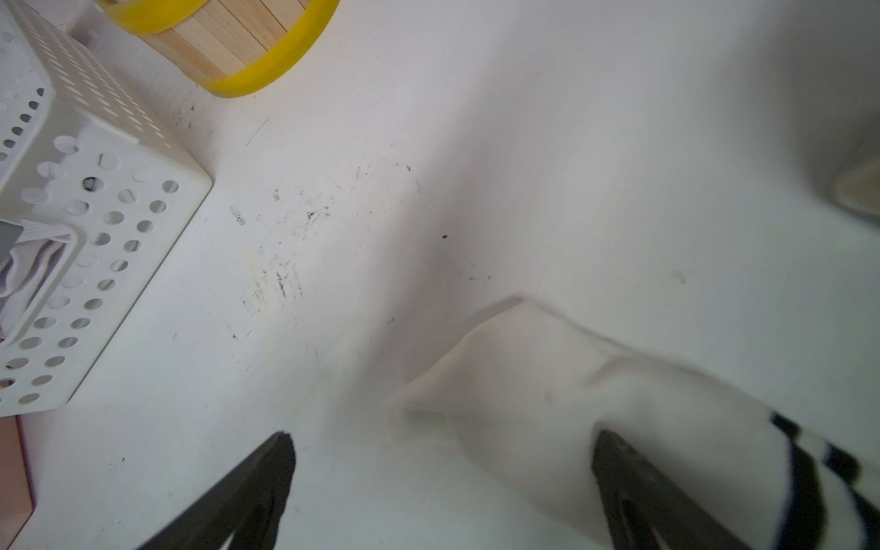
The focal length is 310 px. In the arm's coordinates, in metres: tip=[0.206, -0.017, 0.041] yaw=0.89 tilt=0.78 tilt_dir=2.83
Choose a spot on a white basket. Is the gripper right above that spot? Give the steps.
White basket: pixel (78, 130)
Going straight down, the gripper lands at: (471, 425)
Gap right in the picture ≈ -0.178 m
Gap up in the picture ≈ 0.125 m
Picture right, in the arm's axes = (cos(yaw), sin(yaw)) = (cos(0.89), sin(0.89)) = (0.629, 0.777)
Picture up, in the arm's axes = (-sin(yaw), cos(yaw)) = (-0.777, 0.629)
Move = gap right × picture right + gap up × picture up = -0.178 × (0.629, 0.777) + 0.125 × (-0.777, 0.629) = (-0.209, -0.060) m
Target = tip + move = (0.206, -0.017) + (-0.209, -0.060) = (-0.003, -0.077) m
Distance to move = √((-0.209)² + (-0.060)²) = 0.217 m
Lined up (within 0.02 m)? 0.217 ≥ 0.02, so no
